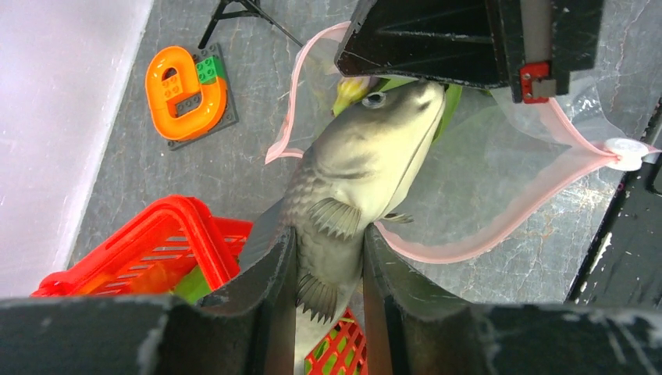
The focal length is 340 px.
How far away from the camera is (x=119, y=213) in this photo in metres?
0.561

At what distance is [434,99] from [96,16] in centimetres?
60.7

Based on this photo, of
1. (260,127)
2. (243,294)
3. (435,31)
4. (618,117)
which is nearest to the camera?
(243,294)

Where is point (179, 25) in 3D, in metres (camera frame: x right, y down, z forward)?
(-0.251, -0.262, 0.537)

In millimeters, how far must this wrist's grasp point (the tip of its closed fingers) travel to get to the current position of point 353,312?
302

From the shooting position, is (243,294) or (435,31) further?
(435,31)

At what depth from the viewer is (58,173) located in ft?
1.823

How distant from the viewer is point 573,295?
35.0 centimetres

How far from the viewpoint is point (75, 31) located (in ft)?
1.647

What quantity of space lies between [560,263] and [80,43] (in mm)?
716

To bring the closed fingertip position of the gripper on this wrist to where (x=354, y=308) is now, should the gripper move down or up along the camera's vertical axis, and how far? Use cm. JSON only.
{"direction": "down", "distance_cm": 13.1}

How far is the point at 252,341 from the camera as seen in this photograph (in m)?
0.054

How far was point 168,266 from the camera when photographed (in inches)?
12.41

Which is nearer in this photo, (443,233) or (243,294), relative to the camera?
(243,294)

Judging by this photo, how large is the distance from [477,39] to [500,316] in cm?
11.2

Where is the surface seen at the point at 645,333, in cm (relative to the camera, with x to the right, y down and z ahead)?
(2.9, 1.3, 3.1)

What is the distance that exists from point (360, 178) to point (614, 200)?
34.7 centimetres

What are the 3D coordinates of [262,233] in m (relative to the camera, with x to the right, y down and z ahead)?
(-0.036, 0.022, 0.164)

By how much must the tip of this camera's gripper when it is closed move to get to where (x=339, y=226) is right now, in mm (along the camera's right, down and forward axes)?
(3, -4, -20)

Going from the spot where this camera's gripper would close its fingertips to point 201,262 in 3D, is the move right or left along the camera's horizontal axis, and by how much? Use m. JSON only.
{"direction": "left", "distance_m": 0.082}

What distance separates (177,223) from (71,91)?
17.74 inches

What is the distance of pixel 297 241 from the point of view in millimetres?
126

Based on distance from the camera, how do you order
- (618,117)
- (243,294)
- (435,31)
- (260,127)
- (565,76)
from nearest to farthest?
1. (243,294)
2. (565,76)
3. (435,31)
4. (618,117)
5. (260,127)

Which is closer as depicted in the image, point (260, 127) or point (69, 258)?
point (260, 127)

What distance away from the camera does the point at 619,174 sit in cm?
34.2

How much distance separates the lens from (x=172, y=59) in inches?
19.64

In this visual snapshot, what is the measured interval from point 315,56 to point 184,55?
0.412 m
